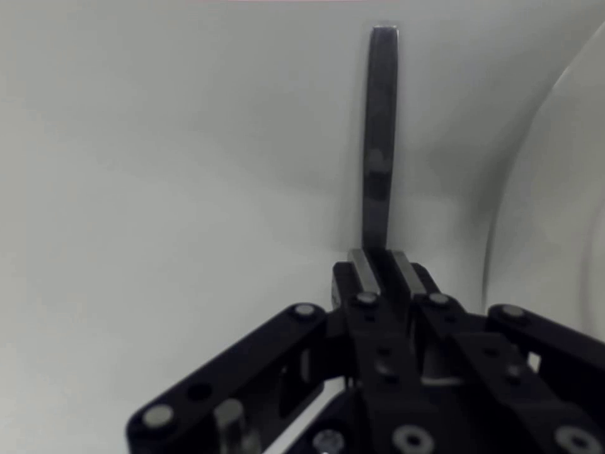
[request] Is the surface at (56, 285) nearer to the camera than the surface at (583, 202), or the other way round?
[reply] The surface at (583, 202)
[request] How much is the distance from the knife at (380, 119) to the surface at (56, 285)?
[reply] 149 mm
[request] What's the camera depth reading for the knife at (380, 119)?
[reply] 163 mm
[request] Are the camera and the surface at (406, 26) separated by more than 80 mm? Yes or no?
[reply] Yes
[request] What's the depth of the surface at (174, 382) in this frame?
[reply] 186 mm
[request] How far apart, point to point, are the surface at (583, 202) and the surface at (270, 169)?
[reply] 113 mm
